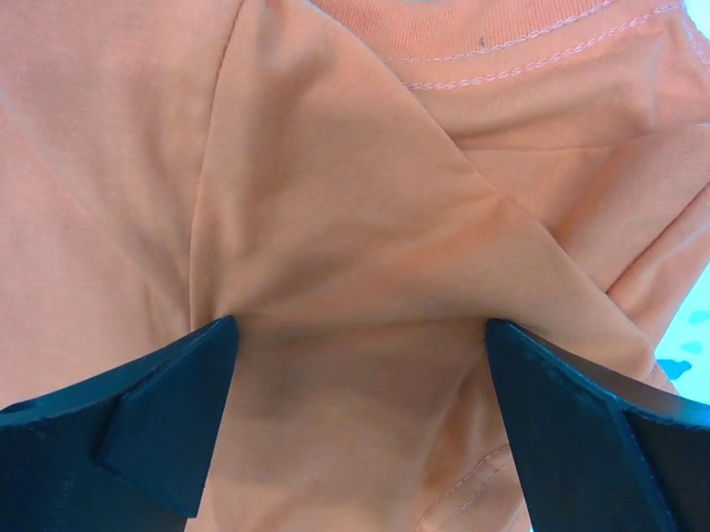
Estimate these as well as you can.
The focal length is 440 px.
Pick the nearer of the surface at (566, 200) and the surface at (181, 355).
the surface at (181, 355)
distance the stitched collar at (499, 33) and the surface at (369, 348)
0.103 m
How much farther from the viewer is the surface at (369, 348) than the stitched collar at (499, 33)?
0.023 m
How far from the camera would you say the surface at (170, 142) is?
0.132 m
